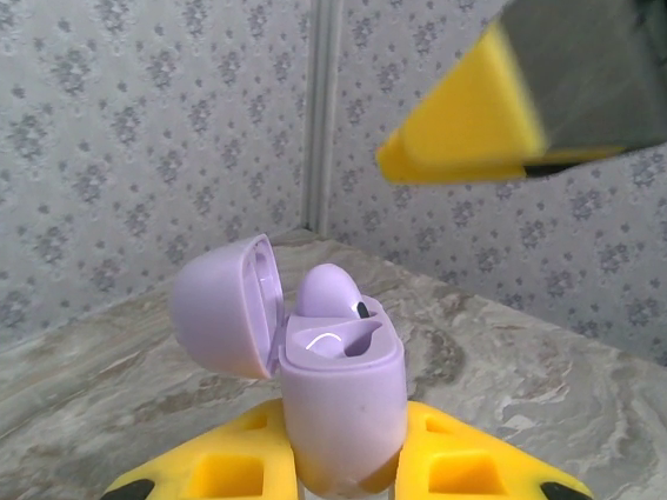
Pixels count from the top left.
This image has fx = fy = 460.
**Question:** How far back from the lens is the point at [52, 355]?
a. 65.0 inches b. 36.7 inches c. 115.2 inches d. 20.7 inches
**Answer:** d. 20.7 inches

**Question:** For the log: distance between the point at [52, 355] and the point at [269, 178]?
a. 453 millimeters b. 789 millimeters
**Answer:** a. 453 millimeters

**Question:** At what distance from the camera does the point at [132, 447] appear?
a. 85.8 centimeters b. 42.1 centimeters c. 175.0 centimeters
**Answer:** b. 42.1 centimeters

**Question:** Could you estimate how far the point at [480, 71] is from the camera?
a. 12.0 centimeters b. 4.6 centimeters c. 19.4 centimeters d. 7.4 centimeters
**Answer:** a. 12.0 centimeters

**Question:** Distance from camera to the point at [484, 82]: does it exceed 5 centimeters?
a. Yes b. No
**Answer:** a. Yes

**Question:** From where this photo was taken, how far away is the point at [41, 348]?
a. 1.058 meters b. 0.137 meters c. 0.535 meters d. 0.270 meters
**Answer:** c. 0.535 meters

